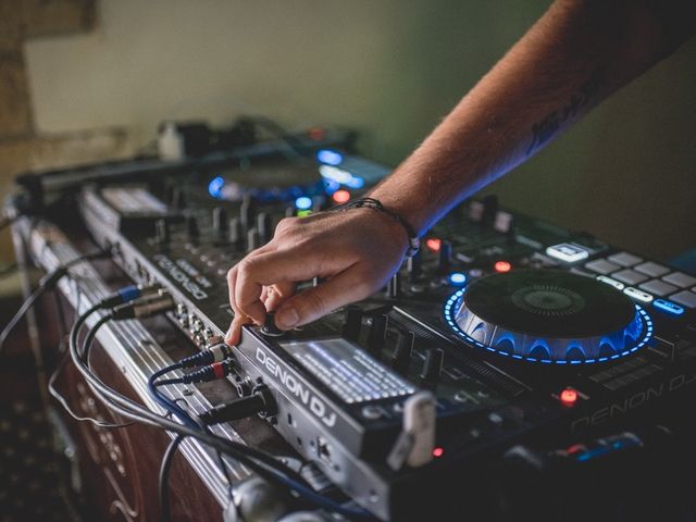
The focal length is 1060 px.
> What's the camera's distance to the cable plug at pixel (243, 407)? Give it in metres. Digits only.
0.790
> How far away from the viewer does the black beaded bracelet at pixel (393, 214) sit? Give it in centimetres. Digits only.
87.4
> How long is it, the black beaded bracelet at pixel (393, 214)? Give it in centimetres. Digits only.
6.7
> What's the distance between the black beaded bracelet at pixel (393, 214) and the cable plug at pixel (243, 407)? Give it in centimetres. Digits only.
20.5
